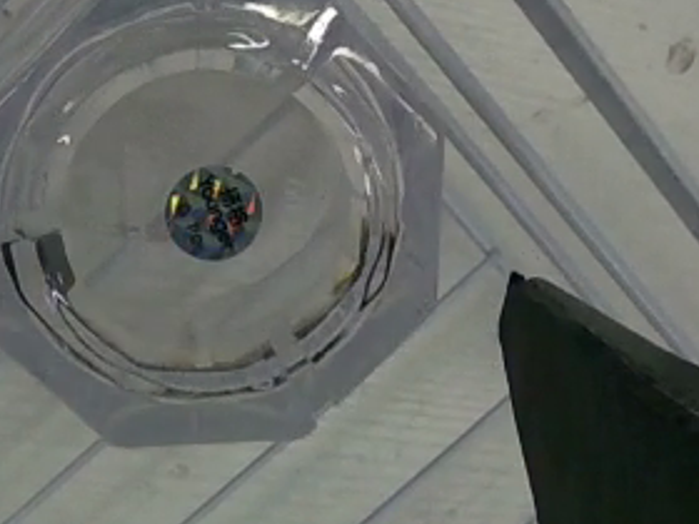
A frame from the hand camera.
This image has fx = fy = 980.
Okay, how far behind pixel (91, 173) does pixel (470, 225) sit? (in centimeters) 12.7
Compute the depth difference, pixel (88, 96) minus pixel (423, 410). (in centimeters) -14.1
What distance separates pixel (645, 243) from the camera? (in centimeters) 25.9
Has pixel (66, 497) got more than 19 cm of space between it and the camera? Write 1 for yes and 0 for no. 1
